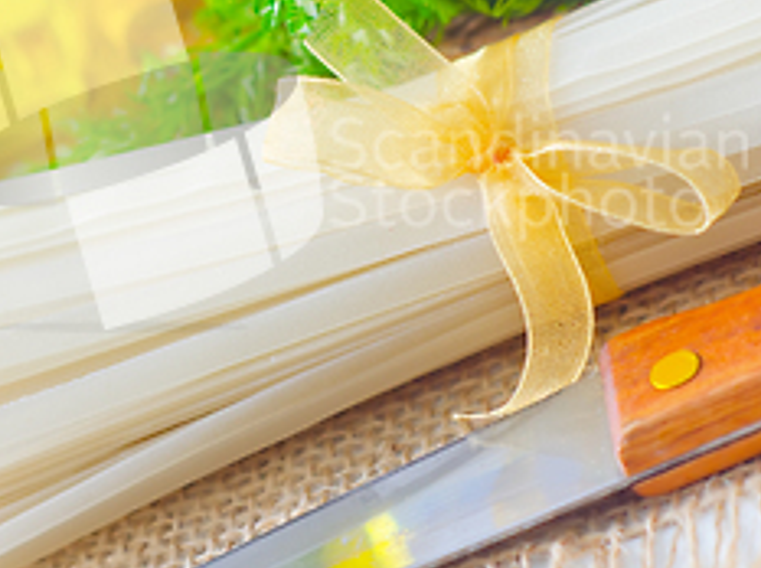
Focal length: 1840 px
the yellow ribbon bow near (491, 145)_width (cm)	6.6
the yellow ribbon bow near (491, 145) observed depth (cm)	27.7
